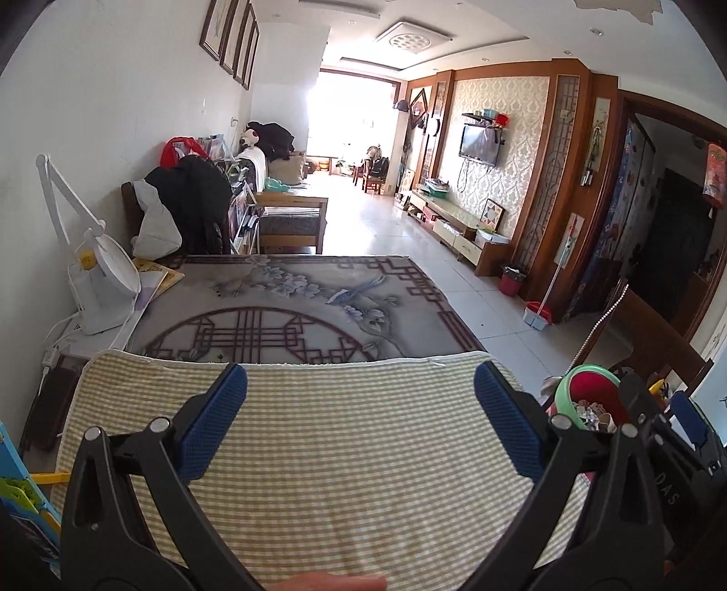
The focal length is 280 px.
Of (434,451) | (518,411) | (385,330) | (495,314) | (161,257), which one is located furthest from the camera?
(495,314)

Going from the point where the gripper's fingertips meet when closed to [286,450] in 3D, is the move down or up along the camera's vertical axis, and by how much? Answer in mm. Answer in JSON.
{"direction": "down", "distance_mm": 171}

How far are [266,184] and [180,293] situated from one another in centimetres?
226.1

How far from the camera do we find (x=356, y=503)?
0.815 ft

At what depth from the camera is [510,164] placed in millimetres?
2526

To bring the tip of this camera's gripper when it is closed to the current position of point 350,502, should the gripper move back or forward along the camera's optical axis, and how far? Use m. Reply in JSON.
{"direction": "forward", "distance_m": 0.119}

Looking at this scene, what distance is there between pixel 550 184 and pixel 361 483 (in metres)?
2.694

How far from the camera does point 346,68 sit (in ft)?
12.638

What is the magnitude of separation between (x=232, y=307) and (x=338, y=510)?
1.381ft

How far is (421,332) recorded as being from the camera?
1.804ft

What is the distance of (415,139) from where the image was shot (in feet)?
14.365

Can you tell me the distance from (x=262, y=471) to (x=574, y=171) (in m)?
2.669

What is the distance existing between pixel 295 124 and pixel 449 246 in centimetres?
251.2

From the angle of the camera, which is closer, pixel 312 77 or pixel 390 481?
pixel 390 481

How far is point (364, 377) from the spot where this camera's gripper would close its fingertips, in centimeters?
31.7

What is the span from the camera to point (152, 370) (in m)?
0.340

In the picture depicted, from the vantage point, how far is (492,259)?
2.591 m

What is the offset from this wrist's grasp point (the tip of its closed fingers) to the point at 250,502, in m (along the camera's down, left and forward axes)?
(0.209, 0.125, 0.094)

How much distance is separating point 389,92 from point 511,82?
2805 mm

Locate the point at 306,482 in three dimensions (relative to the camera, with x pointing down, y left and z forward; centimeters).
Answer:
(23.1, 6.4, 26.4)

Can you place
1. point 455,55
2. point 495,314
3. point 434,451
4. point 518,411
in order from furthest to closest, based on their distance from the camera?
point 455,55 → point 495,314 → point 434,451 → point 518,411

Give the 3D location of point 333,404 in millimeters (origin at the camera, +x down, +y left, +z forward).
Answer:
(170, 40, 372)

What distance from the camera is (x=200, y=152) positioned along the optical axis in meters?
0.983

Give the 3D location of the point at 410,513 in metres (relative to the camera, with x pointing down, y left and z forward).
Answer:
(0.266, -0.056, 0.241)

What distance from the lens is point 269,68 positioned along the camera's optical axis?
2.479 meters

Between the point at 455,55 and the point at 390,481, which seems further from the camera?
the point at 455,55
